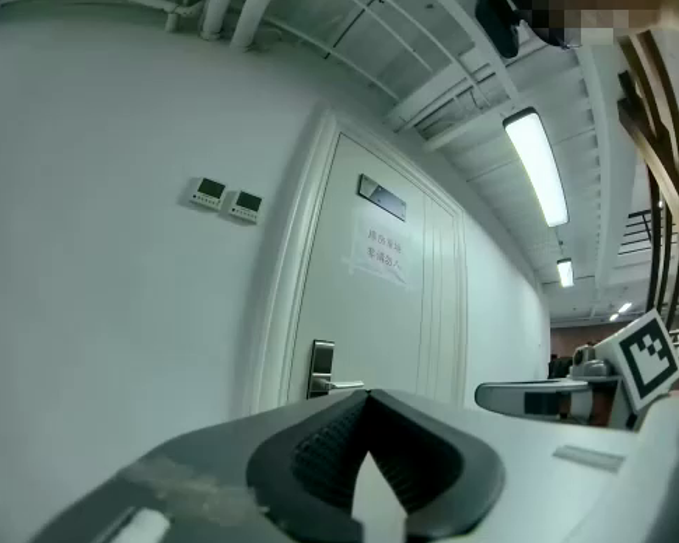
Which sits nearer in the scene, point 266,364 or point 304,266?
point 266,364

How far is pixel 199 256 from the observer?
1.657 feet

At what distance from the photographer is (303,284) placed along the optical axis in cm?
65.3

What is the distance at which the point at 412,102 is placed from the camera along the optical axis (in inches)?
34.02

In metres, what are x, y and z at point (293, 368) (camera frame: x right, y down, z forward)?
(-0.140, 0.288, 0.589)

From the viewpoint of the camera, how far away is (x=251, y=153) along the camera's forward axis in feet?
2.014

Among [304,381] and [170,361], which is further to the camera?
[304,381]

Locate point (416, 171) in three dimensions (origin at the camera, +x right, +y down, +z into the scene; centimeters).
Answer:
(41.6, -55.7, 105.9)

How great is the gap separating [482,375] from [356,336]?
1.166 m

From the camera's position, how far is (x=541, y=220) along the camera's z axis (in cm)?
157.8

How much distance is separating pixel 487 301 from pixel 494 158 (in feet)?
3.523

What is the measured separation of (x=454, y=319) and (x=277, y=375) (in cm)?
96.0

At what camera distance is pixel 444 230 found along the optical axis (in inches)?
45.21

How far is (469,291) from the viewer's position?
3.989 ft

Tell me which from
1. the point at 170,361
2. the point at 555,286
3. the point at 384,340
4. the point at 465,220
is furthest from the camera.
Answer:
the point at 555,286

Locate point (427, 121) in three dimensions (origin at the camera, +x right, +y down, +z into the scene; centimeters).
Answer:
(53.4, -95.4, 110.2)

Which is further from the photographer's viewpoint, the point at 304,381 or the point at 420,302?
the point at 420,302

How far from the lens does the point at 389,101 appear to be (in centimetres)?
108.7

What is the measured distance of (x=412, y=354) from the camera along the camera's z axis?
0.847 m

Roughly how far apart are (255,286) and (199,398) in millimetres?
330

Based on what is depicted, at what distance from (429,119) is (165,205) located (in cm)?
140.8

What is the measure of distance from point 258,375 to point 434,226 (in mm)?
1083

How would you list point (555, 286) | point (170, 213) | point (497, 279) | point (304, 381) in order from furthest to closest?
point (555, 286) > point (497, 279) > point (304, 381) > point (170, 213)
